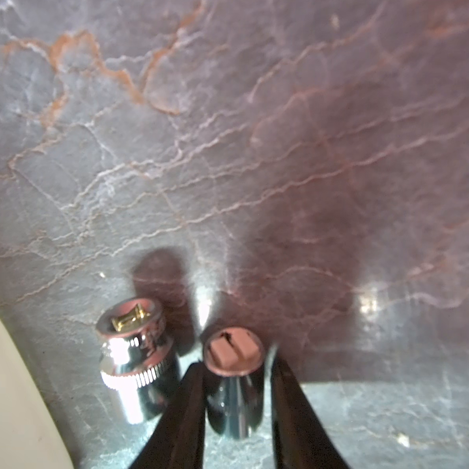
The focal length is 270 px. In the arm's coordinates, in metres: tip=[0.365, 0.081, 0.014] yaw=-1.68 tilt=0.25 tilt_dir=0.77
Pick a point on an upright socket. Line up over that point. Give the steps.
Upright socket: pixel (235, 389)
Spot straight below the gripper: (235, 380)
Offset right in the picture ≈ 0.003 m
Offset up in the picture ≈ 0.011 m (measured in the arm's xy plane; from this camera angle, the point appears below the landing spot)
Picture right, in the arm's axes = (cos(yaw), sin(yaw)) = (cos(-1.68), sin(-1.68)) = (-0.109, -0.994)
Picture up, in the arm's axes = (-sin(yaw), cos(yaw)) = (0.994, -0.109)
Move = offset right · picture right + offset up · picture up = 0.003 · (-0.109, -0.994) + 0.011 · (0.994, -0.109) = (0.011, -0.004) m
Target = tip + move = (0.365, 0.081) + (0.011, -0.004) = (0.376, 0.077) m
Length of the move = √(0.011² + (-0.004)²) = 0.012 m
Lined up to begin with (within 0.02 m)? 0.012 < 0.02, so yes
